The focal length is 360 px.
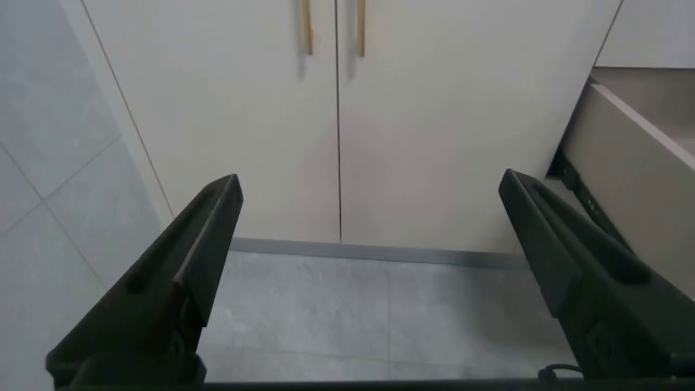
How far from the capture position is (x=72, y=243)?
58.8cm

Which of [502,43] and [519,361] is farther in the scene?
[519,361]

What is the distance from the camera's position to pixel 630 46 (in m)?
0.544

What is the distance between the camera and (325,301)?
891 mm

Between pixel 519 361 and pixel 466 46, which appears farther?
pixel 519 361

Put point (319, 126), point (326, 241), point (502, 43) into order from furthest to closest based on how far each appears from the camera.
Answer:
point (326, 241), point (319, 126), point (502, 43)

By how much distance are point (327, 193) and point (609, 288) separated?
2.365 ft

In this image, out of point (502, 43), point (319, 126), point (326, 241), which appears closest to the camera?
point (502, 43)

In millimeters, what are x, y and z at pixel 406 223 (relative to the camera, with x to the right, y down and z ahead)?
(139, 58, 833)

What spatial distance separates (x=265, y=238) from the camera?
0.894 meters

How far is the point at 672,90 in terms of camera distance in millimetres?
595

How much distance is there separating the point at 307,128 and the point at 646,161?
536 millimetres

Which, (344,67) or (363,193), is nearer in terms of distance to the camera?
(344,67)

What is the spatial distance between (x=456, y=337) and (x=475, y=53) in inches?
24.62

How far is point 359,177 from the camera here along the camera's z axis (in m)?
0.749

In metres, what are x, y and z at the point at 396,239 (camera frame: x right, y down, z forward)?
(0.121, 0.101, 0.873)

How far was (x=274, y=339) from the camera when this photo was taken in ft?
2.686

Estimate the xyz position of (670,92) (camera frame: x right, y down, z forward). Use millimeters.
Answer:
(560, -184, 598)

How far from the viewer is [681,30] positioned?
531 mm

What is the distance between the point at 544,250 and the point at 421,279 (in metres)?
0.875

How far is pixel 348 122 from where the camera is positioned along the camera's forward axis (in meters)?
0.663

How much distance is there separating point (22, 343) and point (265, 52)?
58.1cm

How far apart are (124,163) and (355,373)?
65.8 centimetres
